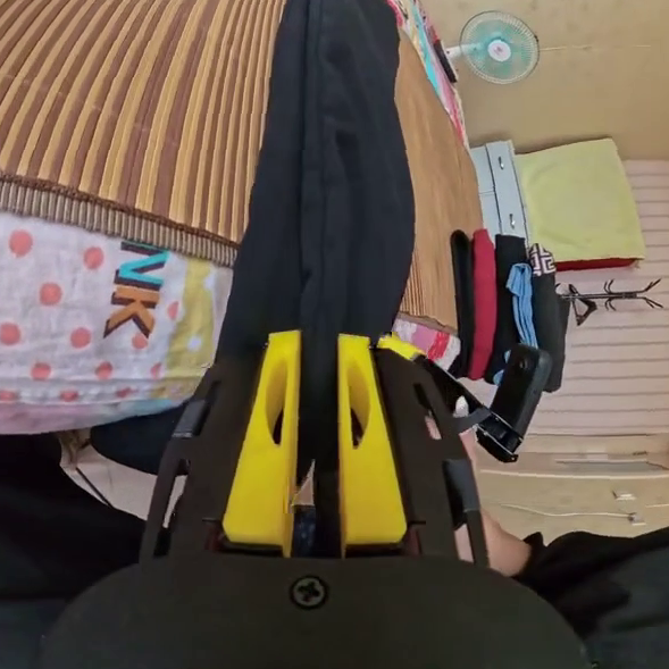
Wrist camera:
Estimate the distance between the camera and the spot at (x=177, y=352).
0.164 metres

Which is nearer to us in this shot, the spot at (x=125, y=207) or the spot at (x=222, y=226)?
the spot at (x=125, y=207)

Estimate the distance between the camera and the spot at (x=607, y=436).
1.890 metres

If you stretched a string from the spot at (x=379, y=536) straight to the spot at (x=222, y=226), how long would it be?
0.164 metres

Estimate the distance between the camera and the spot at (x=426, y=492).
0.068 metres

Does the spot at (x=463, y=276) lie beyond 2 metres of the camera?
no

